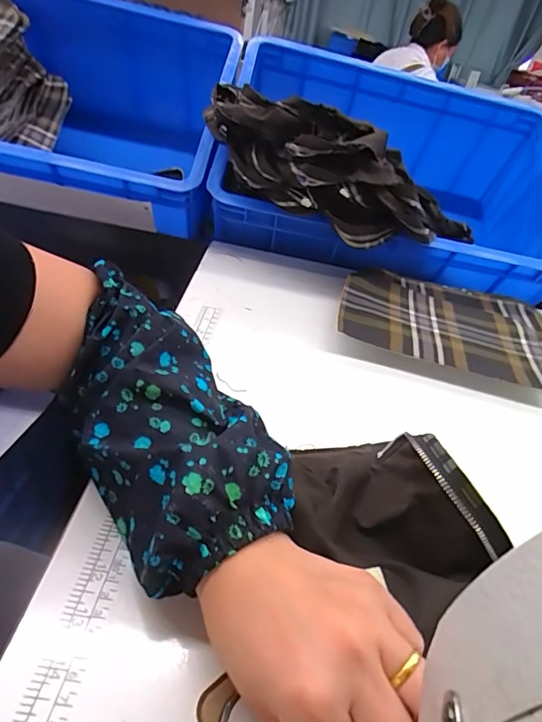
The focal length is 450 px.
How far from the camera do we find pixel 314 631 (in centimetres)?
18.9

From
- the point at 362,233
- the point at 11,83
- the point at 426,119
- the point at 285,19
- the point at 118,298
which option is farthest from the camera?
the point at 285,19

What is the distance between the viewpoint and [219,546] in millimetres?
232

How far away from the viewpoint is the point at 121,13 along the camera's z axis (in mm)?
708

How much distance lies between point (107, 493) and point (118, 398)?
0.06 meters

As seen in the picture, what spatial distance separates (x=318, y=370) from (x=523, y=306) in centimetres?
32.4

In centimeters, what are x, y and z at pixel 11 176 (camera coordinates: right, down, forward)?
(-32.7, -23.3, 59.6)

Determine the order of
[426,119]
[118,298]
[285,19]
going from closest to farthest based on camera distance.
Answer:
1. [118,298]
2. [426,119]
3. [285,19]

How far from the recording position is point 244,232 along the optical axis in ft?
2.07

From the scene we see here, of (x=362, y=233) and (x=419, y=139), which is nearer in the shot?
(x=362, y=233)

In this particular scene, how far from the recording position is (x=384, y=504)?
312mm

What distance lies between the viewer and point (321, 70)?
75.6cm

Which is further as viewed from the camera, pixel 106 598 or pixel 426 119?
pixel 426 119

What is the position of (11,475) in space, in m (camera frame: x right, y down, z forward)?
(-0.445, 0.199, 0.796)

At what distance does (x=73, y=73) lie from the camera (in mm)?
782

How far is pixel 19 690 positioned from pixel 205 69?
82.1 cm

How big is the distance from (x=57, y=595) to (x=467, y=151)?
36.99 inches

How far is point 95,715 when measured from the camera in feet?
0.71

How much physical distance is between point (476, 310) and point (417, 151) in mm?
465

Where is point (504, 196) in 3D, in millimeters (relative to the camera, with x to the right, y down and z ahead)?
(467, -327, 872)

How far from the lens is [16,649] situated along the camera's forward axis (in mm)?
234

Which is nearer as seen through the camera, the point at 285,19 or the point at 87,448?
the point at 87,448

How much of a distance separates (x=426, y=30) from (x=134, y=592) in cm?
229.1
